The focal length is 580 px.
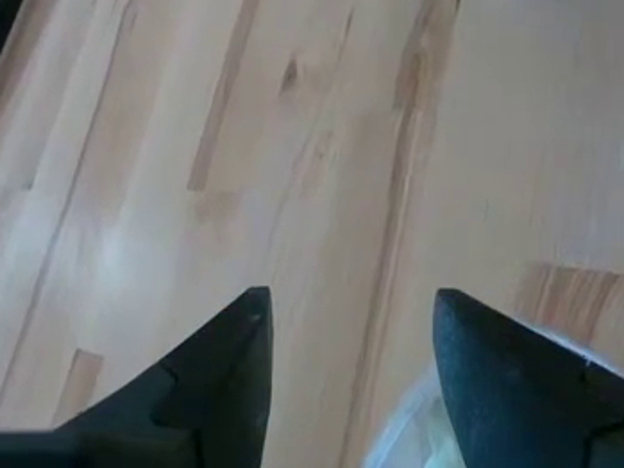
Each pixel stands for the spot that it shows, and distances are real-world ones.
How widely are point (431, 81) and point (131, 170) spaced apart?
177 mm

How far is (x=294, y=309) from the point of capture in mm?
259

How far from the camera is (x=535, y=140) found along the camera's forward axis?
232 millimetres

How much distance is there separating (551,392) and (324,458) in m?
0.182

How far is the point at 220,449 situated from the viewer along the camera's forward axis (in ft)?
0.219

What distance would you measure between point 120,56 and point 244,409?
34.1 cm

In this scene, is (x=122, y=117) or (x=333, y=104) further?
(x=122, y=117)

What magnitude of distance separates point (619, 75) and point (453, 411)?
184 millimetres

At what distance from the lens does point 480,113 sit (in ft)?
0.808

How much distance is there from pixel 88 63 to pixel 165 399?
0.369m

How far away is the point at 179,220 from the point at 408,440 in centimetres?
15.9

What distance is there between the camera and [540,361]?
0.076 meters

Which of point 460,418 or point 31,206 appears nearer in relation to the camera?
point 460,418

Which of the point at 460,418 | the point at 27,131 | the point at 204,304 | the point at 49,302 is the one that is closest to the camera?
the point at 460,418

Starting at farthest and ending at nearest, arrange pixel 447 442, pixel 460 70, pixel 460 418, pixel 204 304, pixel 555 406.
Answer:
pixel 204 304
pixel 460 70
pixel 447 442
pixel 460 418
pixel 555 406

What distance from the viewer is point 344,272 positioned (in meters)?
0.253

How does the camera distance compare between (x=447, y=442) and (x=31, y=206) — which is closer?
(x=447, y=442)

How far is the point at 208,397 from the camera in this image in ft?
0.215

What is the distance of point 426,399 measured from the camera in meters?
0.223

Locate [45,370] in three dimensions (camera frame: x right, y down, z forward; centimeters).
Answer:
(-14.6, 7.5, 31.7)

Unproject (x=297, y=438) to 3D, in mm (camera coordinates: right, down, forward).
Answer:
(-6, 84, 241)

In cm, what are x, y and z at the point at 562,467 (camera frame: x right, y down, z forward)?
(2.8, 2.6, 6.5)

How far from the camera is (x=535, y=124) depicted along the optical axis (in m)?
0.234
